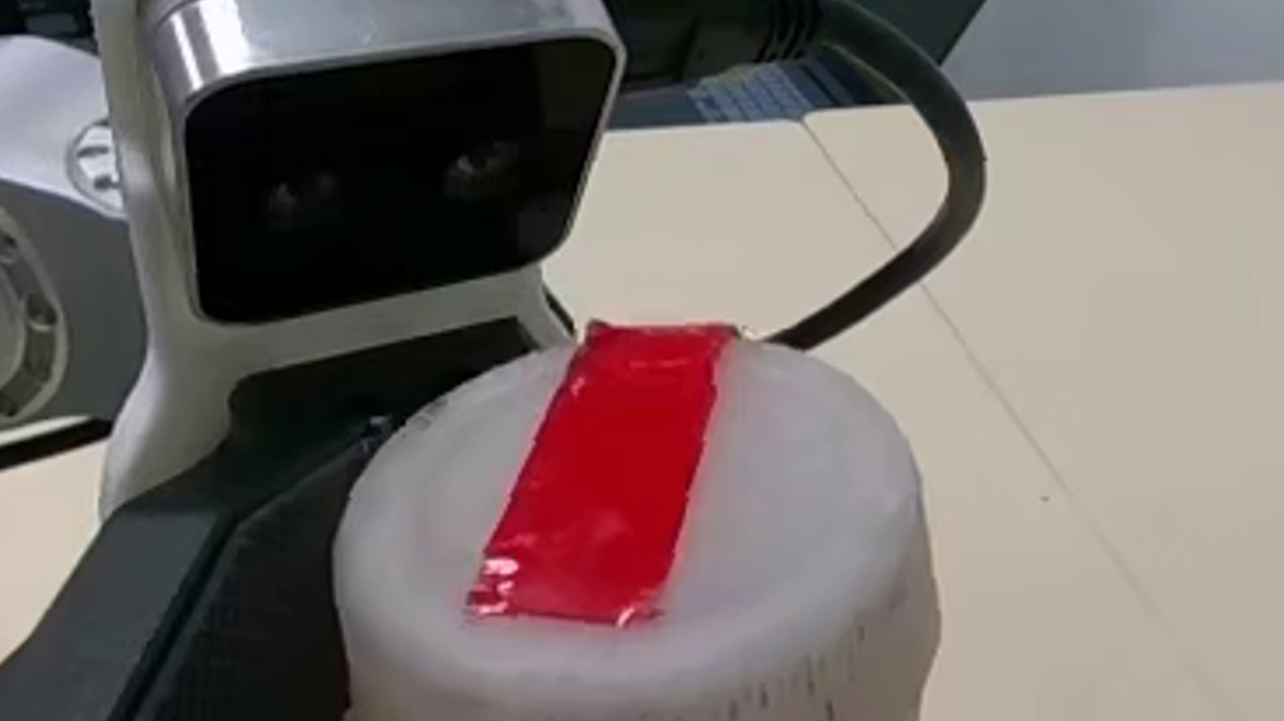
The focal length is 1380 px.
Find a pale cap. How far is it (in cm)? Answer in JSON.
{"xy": [813, 575], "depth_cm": 7.8}
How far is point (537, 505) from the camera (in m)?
0.084
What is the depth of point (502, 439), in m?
0.089
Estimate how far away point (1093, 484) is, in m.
0.482
